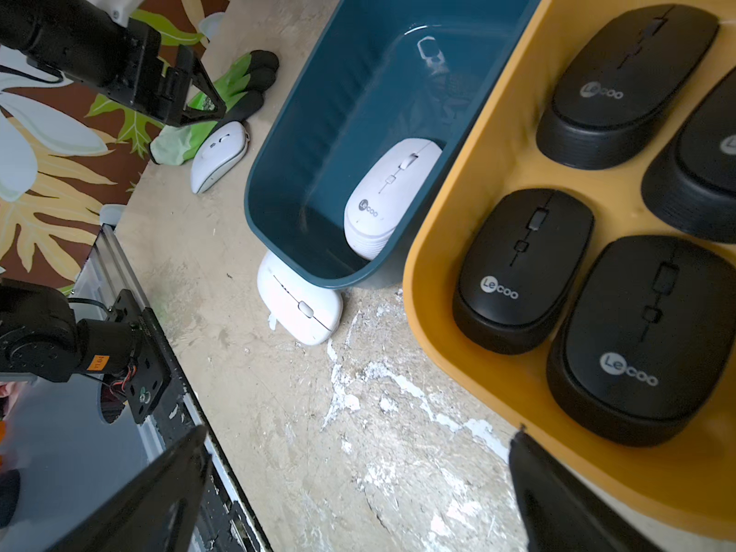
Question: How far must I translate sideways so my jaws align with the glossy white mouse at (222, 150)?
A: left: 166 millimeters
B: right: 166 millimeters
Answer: A

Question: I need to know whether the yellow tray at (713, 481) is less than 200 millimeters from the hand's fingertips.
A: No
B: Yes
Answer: B

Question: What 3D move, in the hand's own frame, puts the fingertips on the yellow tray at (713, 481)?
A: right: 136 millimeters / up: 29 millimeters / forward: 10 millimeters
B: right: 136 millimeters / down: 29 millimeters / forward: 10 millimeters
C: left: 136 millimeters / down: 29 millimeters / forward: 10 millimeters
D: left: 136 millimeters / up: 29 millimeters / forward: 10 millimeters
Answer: B

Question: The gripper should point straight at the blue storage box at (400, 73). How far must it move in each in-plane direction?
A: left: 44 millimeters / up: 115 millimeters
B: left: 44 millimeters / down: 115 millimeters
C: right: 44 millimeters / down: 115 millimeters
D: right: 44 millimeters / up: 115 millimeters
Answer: D

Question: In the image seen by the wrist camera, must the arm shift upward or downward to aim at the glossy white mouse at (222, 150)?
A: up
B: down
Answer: A

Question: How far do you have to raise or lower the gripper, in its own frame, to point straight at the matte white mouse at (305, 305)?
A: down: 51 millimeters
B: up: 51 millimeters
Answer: A

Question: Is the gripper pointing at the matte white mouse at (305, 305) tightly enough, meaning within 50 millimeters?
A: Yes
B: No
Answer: B

